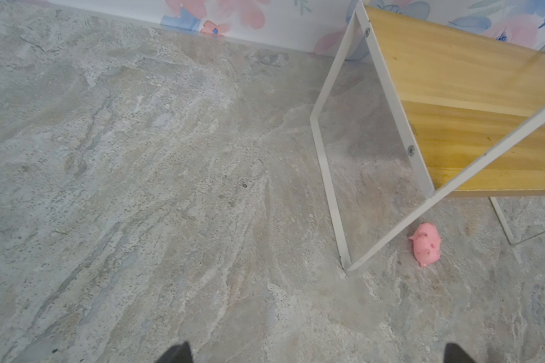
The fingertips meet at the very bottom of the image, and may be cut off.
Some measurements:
is the pink pig near [425, 238] left of the jaws
1: No 2: Yes
Answer: 1
In the direction the gripper is pointing, how far off is the pink pig near [425, 238]?
1: 419 mm 2: 140 mm 3: 81 mm 4: 242 mm
Answer: 4
